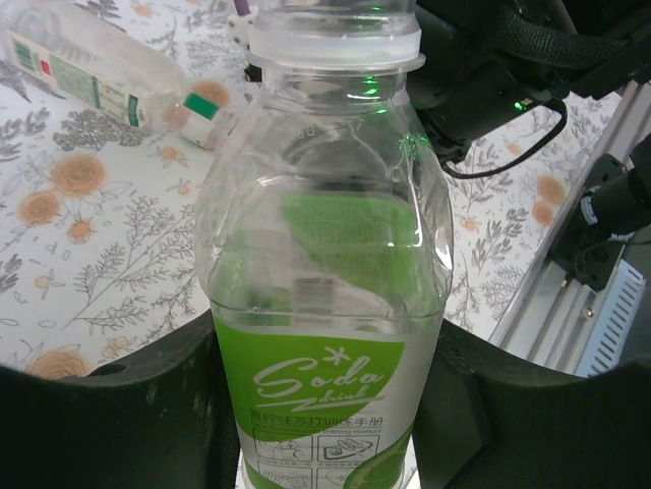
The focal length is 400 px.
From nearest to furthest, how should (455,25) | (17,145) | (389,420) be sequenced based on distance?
(389,420) < (455,25) < (17,145)

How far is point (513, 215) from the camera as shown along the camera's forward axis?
449mm

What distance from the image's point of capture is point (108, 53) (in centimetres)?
33.4

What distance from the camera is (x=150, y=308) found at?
1.047 feet

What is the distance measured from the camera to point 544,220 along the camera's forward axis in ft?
1.502

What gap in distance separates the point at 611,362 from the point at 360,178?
18.16 inches

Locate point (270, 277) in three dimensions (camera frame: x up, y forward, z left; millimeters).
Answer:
(-6, 78, 10)

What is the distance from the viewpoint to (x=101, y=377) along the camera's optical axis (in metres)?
0.067

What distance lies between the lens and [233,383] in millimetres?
94

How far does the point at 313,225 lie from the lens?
0.248ft

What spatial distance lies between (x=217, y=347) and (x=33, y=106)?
1.259 ft

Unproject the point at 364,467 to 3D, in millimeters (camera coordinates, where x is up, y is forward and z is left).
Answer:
(-58, 104, -11)

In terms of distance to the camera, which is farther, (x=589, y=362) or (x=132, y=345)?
(x=589, y=362)

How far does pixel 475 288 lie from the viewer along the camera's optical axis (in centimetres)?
40.1

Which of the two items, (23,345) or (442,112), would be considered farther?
(23,345)

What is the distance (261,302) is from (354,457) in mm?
52

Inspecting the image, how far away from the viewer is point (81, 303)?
0.308 metres

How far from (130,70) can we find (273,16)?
31.7 centimetres

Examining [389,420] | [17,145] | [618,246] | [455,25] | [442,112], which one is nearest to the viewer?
[389,420]

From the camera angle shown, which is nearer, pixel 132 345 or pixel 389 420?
pixel 389 420

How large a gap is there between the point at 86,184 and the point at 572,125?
1.927 ft

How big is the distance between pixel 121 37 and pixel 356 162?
0.365m

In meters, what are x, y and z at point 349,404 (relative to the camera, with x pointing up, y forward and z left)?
(-0.036, 0.090, -0.006)
